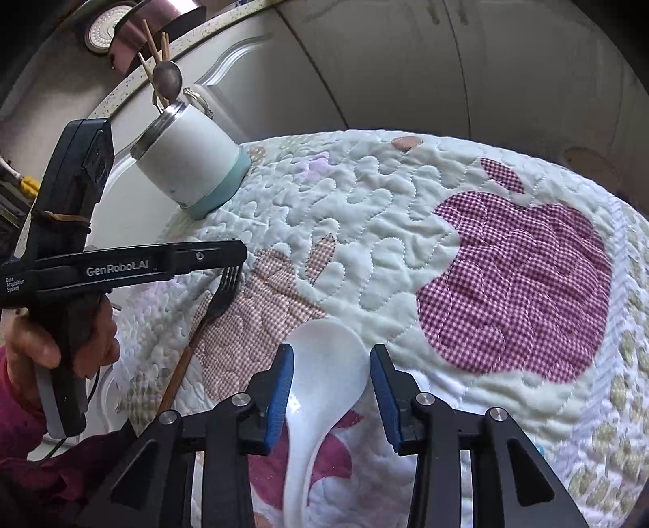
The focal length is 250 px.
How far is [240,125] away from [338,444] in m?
0.67

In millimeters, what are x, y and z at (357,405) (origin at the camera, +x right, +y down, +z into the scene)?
(16, 59, 117)

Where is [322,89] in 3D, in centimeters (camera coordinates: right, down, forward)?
(-1.3, -66.8, 64.8)

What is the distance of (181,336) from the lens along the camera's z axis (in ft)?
0.65

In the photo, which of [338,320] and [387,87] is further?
[387,87]

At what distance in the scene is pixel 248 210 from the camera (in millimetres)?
223

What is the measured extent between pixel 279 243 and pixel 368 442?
0.15 meters

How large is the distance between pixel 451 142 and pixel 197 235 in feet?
0.88

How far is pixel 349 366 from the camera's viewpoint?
4.93 inches

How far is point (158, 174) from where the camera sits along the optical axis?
7.91 inches

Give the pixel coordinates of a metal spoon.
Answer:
(167, 79)

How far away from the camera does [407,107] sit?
0.60 metres

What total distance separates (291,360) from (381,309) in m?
0.06

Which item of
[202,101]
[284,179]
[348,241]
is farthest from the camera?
[202,101]

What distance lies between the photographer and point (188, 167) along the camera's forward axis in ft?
0.68

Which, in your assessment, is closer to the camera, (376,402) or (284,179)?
(376,402)

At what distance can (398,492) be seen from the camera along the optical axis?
88 millimetres

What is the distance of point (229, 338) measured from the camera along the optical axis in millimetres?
172
